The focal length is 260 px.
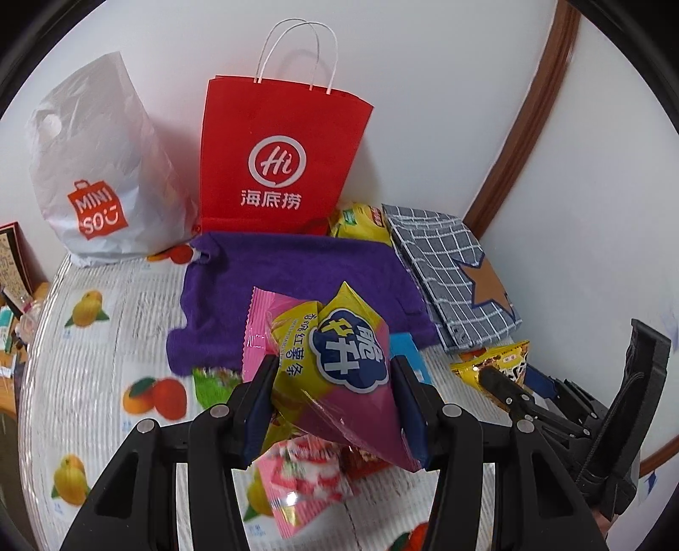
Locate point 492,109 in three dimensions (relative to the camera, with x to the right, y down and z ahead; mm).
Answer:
(382, -451, 425)

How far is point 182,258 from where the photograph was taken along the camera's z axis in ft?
1.19

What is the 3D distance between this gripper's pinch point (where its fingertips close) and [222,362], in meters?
0.18

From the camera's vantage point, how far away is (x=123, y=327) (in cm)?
25.7

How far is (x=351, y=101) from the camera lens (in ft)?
0.93

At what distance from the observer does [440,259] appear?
525 millimetres

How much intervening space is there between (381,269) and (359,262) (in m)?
0.04

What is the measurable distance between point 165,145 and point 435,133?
1.791ft

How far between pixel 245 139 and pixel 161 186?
137 millimetres

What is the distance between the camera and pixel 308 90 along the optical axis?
0.849 feet

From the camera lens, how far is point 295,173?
1.169 ft

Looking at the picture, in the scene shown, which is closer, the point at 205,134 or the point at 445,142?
the point at 205,134

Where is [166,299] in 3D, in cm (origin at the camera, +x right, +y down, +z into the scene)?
(-23.5, 0.6, 30.9)

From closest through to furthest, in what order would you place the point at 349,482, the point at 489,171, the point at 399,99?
1. the point at 349,482
2. the point at 399,99
3. the point at 489,171

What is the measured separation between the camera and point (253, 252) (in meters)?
0.40

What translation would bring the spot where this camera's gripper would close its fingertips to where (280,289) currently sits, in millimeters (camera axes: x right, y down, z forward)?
(-80, -42, 248)

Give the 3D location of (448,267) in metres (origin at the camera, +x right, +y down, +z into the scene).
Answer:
(0.241, -0.057, 0.518)

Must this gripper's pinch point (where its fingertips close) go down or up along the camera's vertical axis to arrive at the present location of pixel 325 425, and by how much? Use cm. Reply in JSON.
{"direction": "down", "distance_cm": 1.8}

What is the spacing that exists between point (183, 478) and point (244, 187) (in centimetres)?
38.6

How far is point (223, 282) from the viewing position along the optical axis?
355 millimetres

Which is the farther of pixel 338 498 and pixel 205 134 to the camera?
pixel 205 134

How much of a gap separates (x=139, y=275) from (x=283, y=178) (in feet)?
0.87

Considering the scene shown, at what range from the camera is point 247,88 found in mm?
235

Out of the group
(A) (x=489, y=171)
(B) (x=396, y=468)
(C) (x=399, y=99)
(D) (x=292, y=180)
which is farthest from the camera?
(A) (x=489, y=171)

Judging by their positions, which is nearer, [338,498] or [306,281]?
[338,498]

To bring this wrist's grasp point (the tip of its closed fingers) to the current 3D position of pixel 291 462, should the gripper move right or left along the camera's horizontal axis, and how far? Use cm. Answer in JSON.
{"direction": "left", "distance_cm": 3.5}

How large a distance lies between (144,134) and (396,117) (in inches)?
17.58
